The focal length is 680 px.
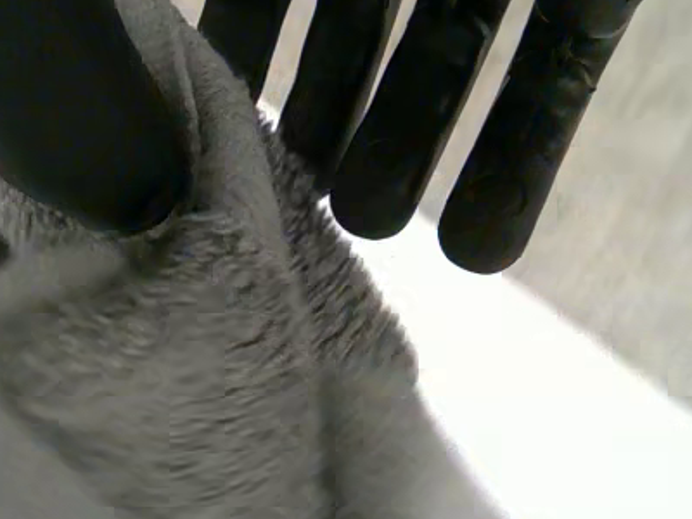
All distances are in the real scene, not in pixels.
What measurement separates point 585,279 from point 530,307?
5.4 cm

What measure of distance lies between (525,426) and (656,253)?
24.0 centimetres

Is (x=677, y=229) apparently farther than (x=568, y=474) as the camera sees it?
Yes

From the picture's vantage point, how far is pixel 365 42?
0.458ft

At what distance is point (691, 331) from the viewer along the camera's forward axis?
57.0 centimetres

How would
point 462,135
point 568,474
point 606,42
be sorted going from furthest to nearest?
point 462,135 → point 568,474 → point 606,42

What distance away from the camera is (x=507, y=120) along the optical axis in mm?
123

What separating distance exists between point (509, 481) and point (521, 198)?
26.1 cm

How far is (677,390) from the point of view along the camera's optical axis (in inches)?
22.95

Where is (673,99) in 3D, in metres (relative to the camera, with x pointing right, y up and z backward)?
(0.248, 0.122, -0.542)

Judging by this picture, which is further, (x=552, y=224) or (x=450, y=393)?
(x=552, y=224)

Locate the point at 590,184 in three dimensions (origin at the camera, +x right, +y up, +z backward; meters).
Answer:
(0.199, 0.062, -0.580)

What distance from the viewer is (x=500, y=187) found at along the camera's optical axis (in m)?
0.123

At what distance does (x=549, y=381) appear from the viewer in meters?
0.476

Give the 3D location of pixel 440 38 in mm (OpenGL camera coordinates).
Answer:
(17, 41, -130)

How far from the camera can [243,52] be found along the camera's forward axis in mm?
146

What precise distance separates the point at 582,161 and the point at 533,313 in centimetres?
13.1

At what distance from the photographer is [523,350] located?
499 mm

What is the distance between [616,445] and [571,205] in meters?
0.214

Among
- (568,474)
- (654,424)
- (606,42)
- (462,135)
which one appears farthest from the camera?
(462,135)

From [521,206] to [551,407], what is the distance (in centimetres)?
34.9

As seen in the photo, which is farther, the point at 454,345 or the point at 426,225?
the point at 426,225

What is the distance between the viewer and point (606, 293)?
592mm
